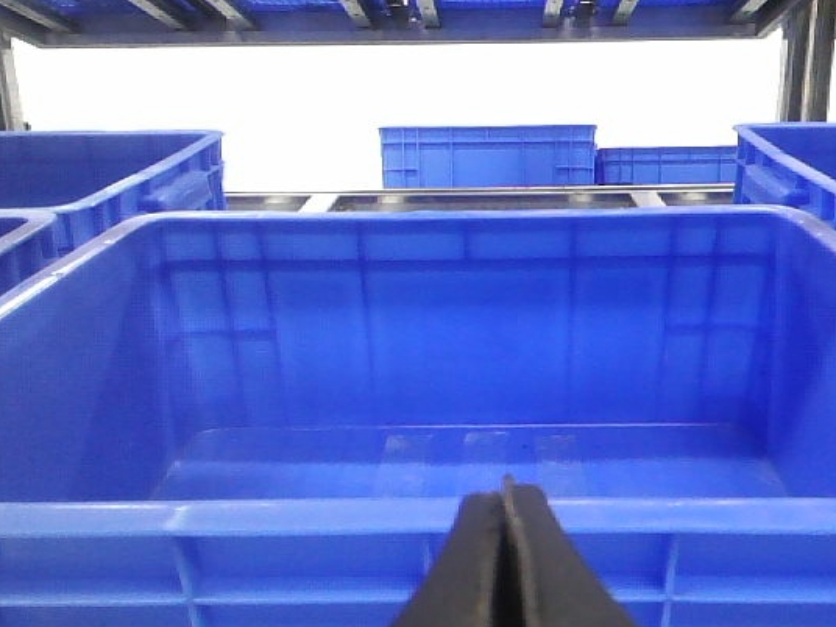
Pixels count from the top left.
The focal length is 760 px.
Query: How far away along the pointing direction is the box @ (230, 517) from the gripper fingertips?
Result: 8.1cm
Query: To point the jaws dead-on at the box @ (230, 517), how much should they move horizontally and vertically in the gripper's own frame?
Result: Left 7.3cm and down 4.8cm
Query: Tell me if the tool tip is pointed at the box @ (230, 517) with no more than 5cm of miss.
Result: No
